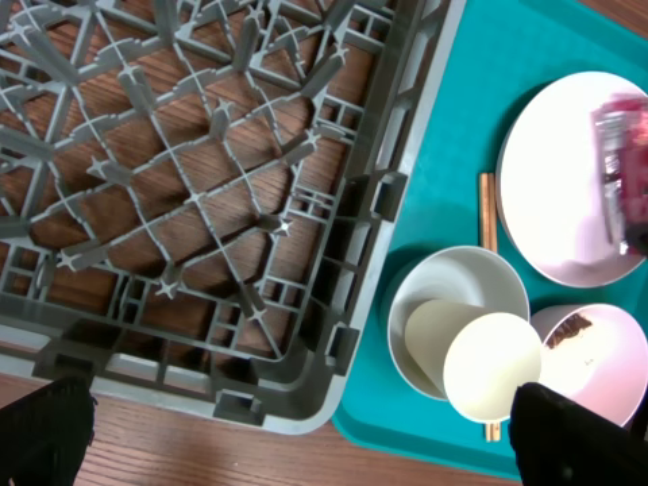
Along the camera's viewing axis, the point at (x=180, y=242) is 0.32 m out.
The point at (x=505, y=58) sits 0.38 m from the camera.
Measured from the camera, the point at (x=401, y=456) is 0.39 m away.
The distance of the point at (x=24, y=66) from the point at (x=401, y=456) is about 0.42 m.
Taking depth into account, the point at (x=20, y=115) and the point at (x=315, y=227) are 0.21 m apart.
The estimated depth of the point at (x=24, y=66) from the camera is 0.27 m.
